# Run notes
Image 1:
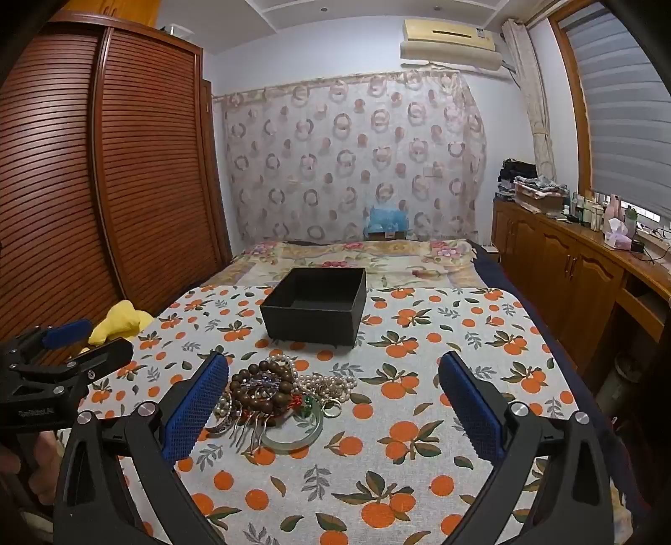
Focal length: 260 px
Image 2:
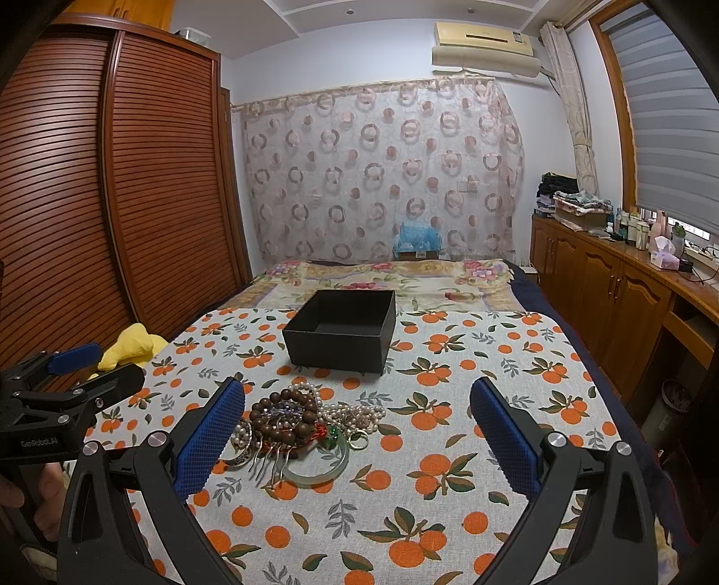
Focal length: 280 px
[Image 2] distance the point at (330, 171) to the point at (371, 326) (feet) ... 6.5
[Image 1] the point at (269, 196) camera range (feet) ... 7.3
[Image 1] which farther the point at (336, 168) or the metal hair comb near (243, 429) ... point at (336, 168)
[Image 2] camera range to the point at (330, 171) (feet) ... 6.8
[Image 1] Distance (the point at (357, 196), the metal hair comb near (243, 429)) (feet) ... 7.0
